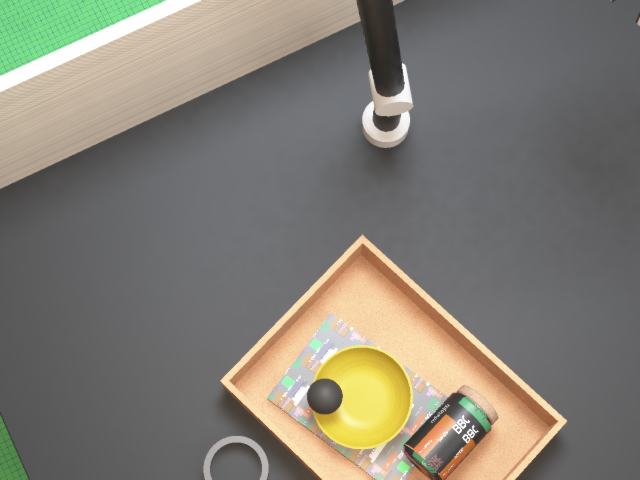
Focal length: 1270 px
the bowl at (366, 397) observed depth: 6.1 ft
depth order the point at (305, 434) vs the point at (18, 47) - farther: the point at (18, 47)
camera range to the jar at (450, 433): 5.9 ft
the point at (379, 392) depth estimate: 6.1 ft
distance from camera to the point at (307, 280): 6.4 ft
